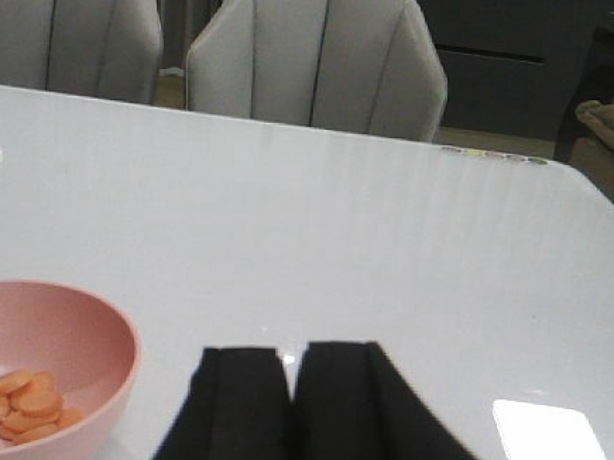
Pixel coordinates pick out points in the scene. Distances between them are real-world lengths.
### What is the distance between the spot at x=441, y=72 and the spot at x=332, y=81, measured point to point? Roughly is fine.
About 21 cm

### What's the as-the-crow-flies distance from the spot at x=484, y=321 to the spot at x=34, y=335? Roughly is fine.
About 32 cm

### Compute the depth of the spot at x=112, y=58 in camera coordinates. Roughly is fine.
About 128 cm

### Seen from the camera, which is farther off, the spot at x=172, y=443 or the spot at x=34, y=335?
The spot at x=34, y=335

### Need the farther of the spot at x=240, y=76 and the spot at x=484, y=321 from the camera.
The spot at x=240, y=76

